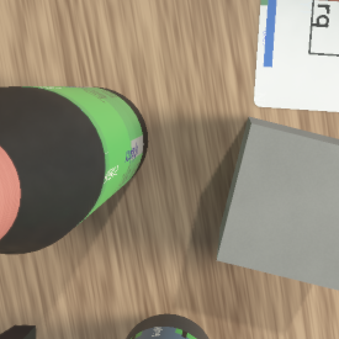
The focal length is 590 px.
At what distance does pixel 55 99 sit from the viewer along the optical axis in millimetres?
173

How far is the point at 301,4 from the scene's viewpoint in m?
0.255

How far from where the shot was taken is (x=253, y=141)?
214 millimetres

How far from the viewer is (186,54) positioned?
0.870ft

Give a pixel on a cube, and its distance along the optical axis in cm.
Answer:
(301,205), 21.6 cm

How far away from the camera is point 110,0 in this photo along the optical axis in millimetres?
266

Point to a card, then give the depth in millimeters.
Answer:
(319, 13), 255 millimeters
